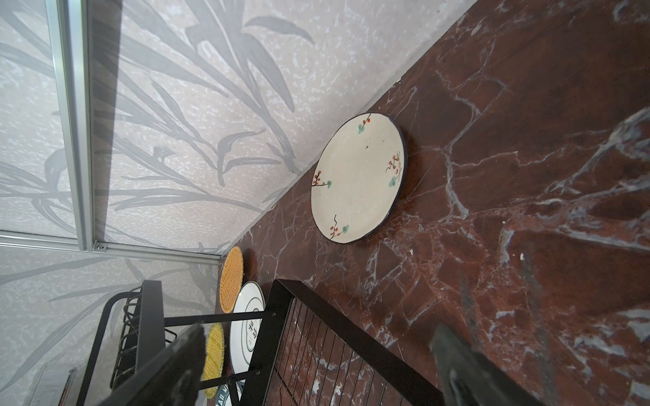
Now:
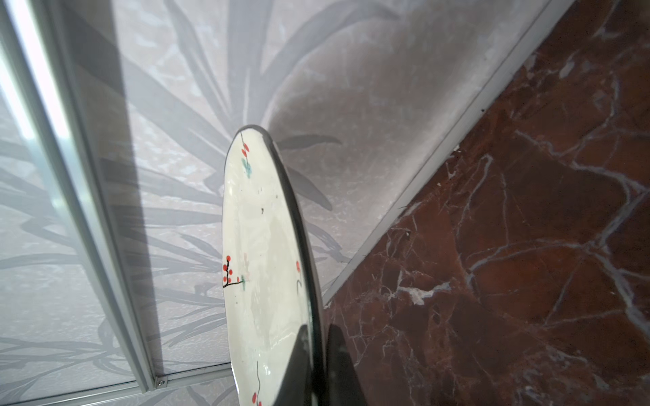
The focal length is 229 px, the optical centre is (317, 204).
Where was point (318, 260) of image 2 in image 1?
[272, 162]
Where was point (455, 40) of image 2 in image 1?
out of view
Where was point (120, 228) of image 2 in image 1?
[94, 48]
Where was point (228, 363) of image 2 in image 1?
[168, 250]
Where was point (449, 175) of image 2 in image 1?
[388, 100]
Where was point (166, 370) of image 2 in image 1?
[106, 238]
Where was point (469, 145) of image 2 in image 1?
[407, 78]
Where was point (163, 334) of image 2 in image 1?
[111, 192]
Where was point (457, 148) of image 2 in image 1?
[399, 80]
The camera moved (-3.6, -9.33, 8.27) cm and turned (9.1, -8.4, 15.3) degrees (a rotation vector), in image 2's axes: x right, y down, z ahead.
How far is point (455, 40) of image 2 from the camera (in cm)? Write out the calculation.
Match in image 1: out of view, so can't triangulate
Depth: about 23.5 cm
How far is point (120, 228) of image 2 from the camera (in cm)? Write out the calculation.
Match in image 1: (94, 48)
Lens distortion: small, but non-square pixels can throw off triangulation
Depth: about 29.5 cm
